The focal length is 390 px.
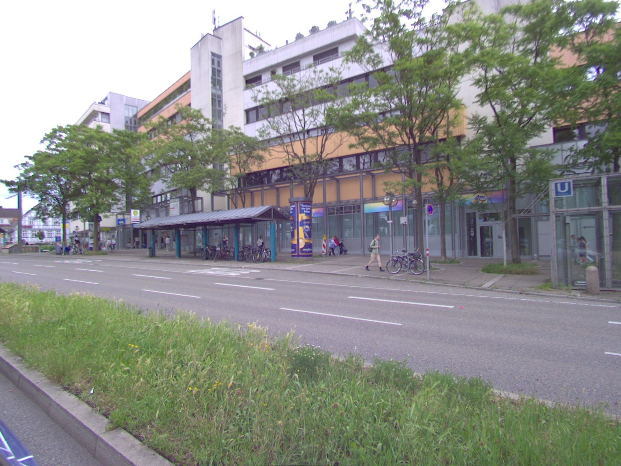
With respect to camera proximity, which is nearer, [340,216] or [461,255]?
[461,255]

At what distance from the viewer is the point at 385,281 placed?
16100 millimetres

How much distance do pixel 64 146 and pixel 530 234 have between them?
40225 mm

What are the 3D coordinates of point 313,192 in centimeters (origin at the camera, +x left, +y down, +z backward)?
(-22, -295, -2899)

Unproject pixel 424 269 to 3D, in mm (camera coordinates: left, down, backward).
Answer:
(-5757, 1790, -19699)

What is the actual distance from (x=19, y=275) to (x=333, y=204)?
71.4ft

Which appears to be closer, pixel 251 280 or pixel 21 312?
pixel 21 312

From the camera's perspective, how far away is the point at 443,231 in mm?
23983

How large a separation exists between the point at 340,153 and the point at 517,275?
19805 millimetres

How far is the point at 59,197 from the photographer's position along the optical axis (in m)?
39.1

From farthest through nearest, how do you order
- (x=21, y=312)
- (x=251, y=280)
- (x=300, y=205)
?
(x=300, y=205) → (x=251, y=280) → (x=21, y=312)

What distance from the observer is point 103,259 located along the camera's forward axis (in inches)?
1322

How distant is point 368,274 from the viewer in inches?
712

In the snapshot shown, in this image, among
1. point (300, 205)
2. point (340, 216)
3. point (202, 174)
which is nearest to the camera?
point (300, 205)

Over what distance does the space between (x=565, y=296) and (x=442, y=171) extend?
13.7 m

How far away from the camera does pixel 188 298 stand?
10625 millimetres

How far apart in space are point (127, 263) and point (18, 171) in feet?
63.1

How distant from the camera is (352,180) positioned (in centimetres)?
3299

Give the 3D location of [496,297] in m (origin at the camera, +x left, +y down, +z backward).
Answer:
(-5.59, 1.88, -11.80)

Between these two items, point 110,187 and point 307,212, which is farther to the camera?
point 110,187

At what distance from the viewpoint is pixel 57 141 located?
1512 inches

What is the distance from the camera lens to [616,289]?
11.7m

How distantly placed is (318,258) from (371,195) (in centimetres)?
733
